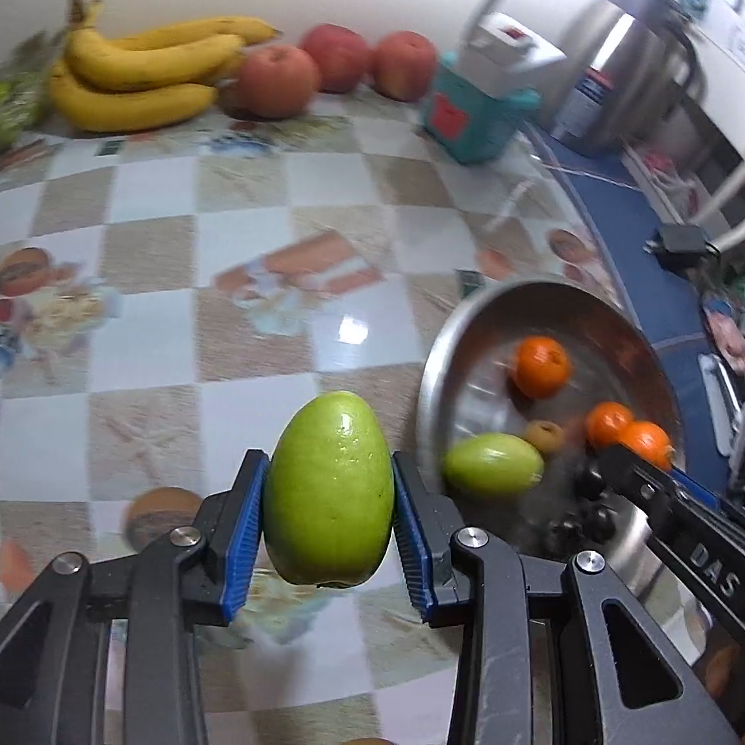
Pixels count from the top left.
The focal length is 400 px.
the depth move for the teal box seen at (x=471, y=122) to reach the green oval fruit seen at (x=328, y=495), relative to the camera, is closer
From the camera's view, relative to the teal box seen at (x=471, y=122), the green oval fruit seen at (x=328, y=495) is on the left.
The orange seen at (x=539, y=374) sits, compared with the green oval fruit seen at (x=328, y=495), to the right in the photo.
